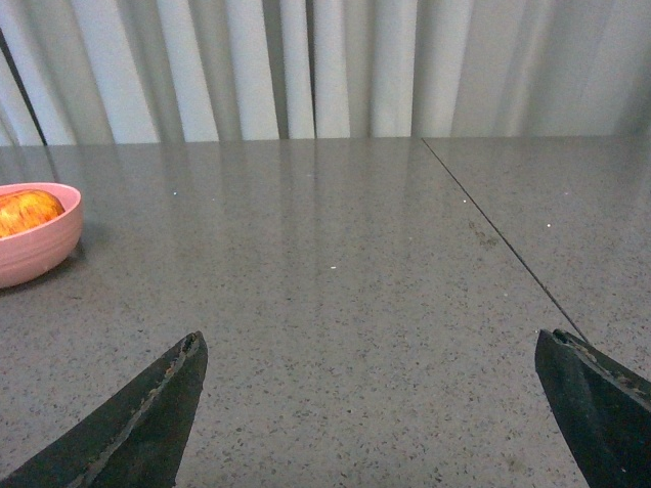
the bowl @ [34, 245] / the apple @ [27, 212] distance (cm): 5
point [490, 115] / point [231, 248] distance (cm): 56
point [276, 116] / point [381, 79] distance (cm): 19
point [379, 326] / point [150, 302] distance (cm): 18
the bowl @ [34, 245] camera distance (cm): 32
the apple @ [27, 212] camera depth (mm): 344
